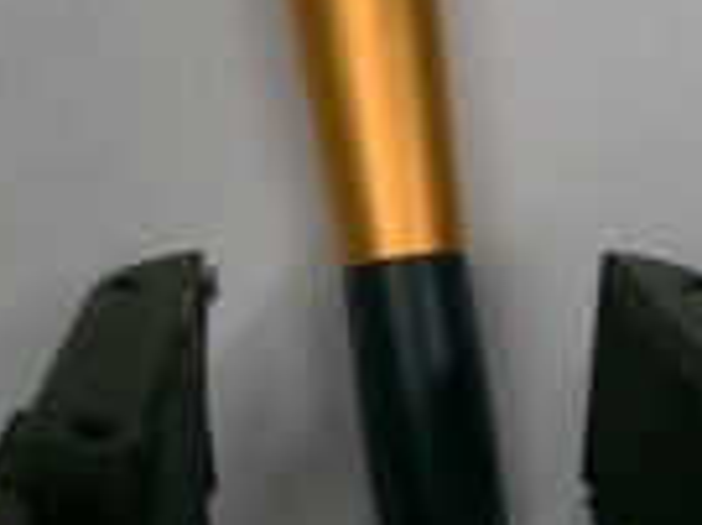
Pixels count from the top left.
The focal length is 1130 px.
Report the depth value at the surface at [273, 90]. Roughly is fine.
12 cm
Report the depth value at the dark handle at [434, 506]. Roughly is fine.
11 cm
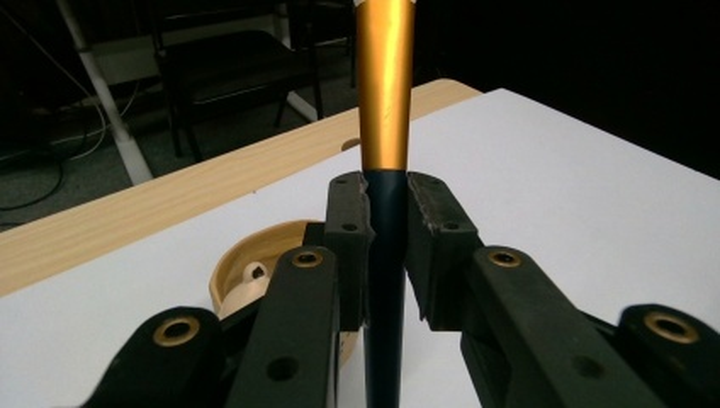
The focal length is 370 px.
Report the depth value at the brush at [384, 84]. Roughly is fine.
9 cm
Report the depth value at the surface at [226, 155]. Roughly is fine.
42 cm
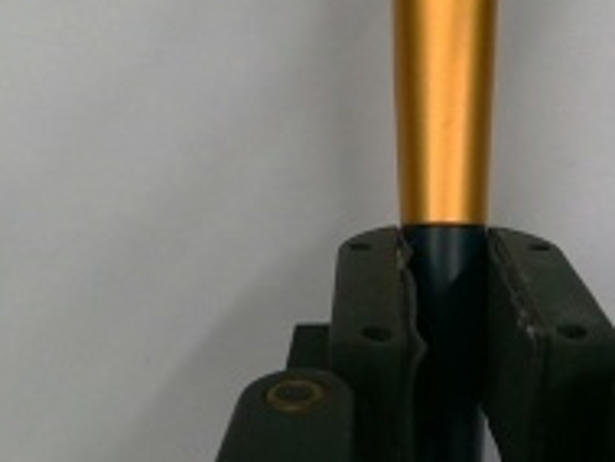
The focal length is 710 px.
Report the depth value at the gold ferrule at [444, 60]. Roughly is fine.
9 cm
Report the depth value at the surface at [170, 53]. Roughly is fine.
14 cm
